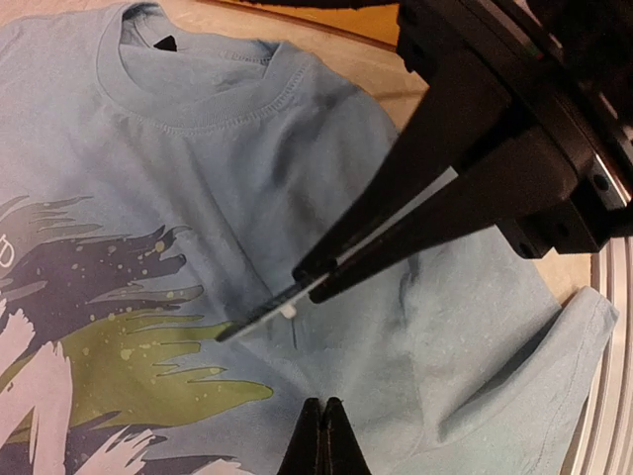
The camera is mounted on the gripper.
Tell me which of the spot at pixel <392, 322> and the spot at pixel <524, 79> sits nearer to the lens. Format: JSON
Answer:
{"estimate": "spot at pixel <524, 79>"}
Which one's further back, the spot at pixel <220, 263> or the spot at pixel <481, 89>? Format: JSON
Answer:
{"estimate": "spot at pixel <220, 263>"}
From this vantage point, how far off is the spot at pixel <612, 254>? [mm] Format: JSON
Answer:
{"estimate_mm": 208}
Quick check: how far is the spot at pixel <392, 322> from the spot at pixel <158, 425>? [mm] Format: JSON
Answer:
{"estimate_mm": 117}
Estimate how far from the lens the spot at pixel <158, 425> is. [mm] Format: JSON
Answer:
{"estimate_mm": 130}
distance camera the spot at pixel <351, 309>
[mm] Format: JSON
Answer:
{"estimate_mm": 153}
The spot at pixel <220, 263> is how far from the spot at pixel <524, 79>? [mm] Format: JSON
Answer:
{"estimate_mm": 137}
